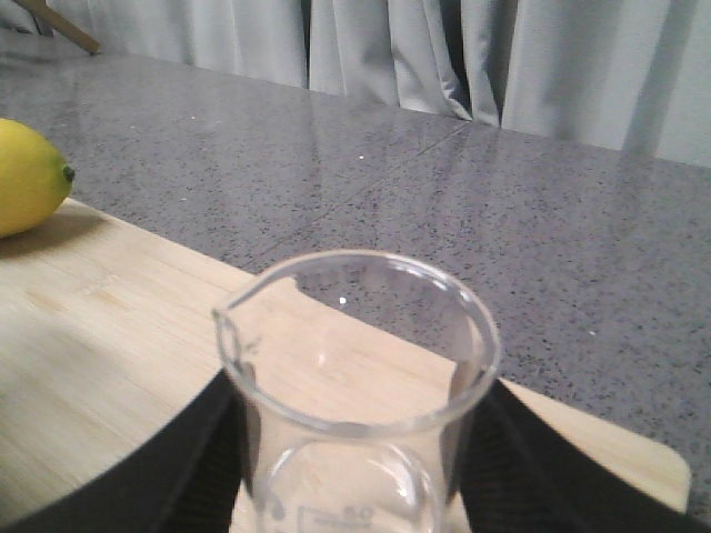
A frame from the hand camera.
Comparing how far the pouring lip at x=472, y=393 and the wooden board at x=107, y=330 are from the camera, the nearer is the pouring lip.
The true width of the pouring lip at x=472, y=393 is 5.1 cm.
